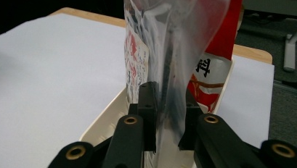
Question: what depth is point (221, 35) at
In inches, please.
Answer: 6.1 inches.

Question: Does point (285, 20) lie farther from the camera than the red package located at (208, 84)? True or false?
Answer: True.

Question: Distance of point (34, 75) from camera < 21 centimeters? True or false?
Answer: False.

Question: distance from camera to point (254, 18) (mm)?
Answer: 1783 millimeters.

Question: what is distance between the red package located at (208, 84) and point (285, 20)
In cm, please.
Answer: 218.0 centimeters.

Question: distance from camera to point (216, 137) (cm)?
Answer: 5.9 centimeters.

